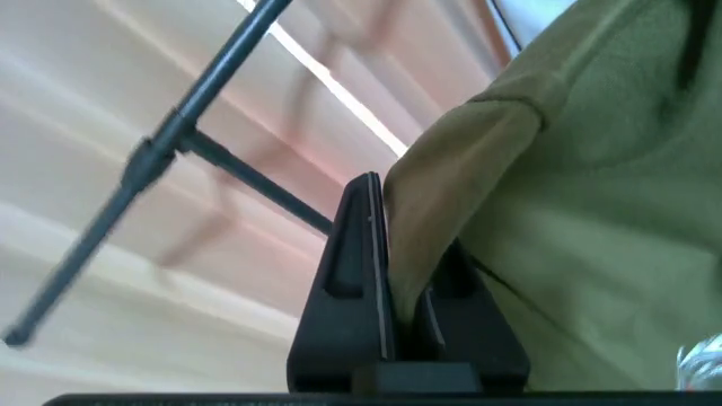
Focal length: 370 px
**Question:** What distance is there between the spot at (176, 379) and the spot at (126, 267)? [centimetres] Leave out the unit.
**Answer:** 28

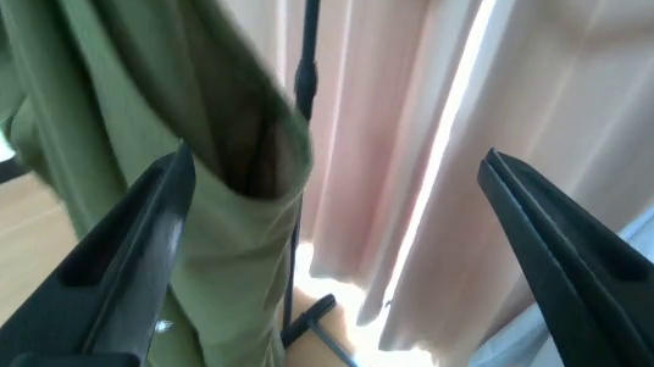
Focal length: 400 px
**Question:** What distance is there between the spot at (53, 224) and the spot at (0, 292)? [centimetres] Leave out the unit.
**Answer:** 27

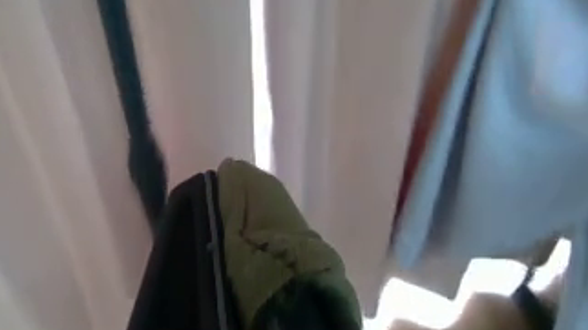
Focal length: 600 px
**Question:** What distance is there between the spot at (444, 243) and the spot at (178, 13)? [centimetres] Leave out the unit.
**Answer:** 55

